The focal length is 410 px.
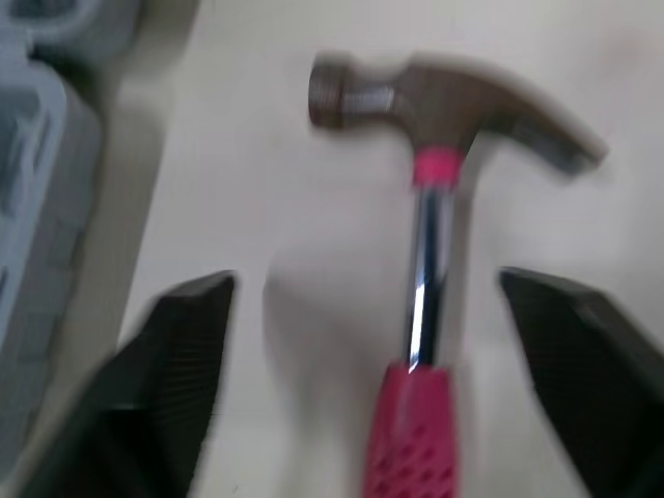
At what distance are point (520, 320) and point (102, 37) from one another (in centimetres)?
13.7

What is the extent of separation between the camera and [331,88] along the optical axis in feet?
0.362

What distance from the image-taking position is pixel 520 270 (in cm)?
9.5

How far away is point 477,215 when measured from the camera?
4.29 inches

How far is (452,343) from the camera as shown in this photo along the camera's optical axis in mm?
105

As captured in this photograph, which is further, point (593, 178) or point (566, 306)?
point (593, 178)

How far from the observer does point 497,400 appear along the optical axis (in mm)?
100

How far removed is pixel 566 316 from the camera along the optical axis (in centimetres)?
7.3

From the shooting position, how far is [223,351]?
9.2 centimetres

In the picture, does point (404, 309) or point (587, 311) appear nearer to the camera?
point (587, 311)

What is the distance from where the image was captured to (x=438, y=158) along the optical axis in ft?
0.337

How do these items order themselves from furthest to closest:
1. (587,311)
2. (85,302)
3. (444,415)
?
(85,302) > (444,415) > (587,311)

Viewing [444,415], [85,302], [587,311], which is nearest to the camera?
[587,311]

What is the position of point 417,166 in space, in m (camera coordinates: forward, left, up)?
(0.105, -0.022, 0.022)

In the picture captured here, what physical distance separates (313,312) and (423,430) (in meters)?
0.039

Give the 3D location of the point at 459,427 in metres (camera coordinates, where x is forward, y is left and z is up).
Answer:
(0.101, -0.031, -0.044)

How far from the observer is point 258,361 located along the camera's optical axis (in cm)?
10.9

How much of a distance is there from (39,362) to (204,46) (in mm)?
105

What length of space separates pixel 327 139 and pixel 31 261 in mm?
85

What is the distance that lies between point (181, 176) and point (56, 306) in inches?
1.99

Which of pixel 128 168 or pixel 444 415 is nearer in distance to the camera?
pixel 444 415

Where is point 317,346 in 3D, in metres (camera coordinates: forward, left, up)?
(0.108, 0.004, -0.025)

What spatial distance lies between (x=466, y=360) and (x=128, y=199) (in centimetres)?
10.5
